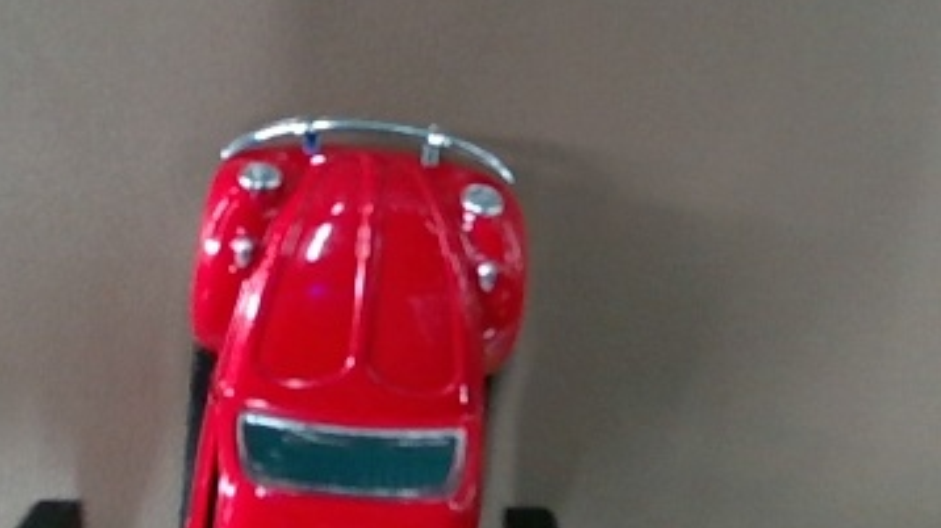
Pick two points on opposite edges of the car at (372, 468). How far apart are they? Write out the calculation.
Actual span ≈ 3.8 cm
Endpoints: (187, 454), (480, 477)
Span in pixels = √((480 − 187)² + (477 − 454)²) = 294 px
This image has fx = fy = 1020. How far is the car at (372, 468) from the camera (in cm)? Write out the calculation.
Depth = focal length × actual span ÷ span in pixels = 1020 × 3.8 ÷ 294 = 13.2 cm
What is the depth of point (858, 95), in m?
0.158
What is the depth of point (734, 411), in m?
0.165
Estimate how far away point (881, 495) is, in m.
0.167
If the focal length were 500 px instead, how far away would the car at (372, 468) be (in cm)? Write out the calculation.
Depth = focal length × actual span ÷ span in pixels = 500 × 3.8 ÷ 294 = 6.5 cm
